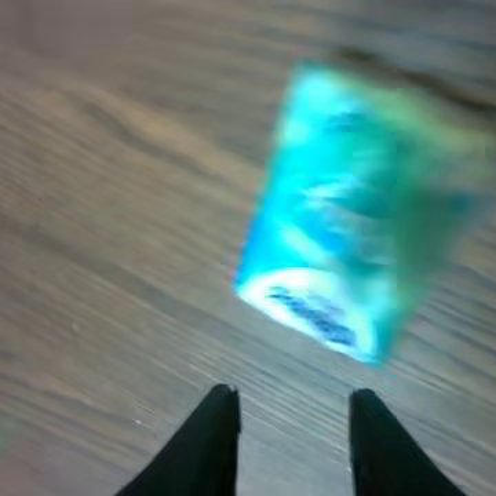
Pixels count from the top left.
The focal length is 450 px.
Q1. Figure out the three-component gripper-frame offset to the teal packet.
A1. Move 1.9 centimetres right, 4.2 centimetres up and 2.9 centimetres forward.

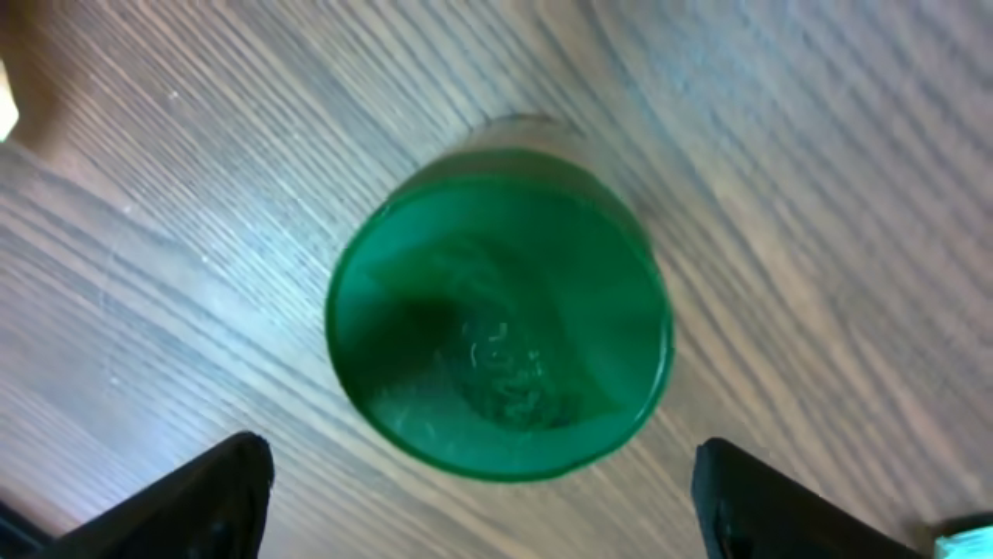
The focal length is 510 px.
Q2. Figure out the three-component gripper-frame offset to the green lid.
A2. Move 0.6 centimetres left, 1.1 centimetres up and 0.6 centimetres forward.

